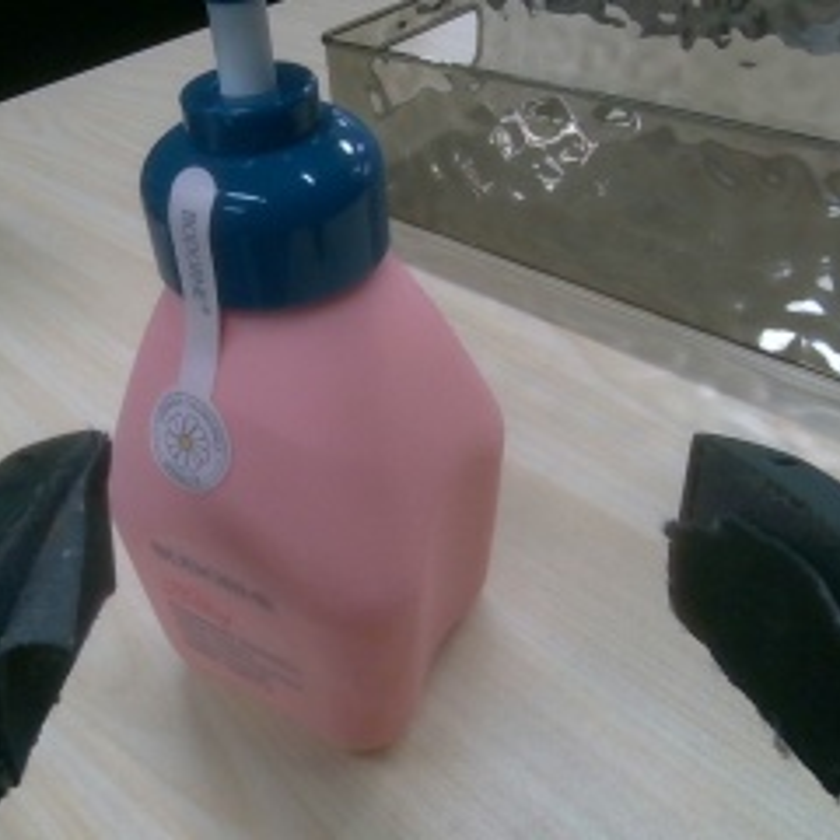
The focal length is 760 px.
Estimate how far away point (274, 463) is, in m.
0.122
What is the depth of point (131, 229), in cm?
37.4
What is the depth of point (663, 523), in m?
0.216
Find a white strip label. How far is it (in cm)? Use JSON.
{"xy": [194, 330], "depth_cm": 11.9}
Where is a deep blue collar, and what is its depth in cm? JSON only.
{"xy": [267, 194], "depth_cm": 10.6}
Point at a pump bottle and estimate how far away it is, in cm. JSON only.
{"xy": [309, 509], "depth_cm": 12.4}
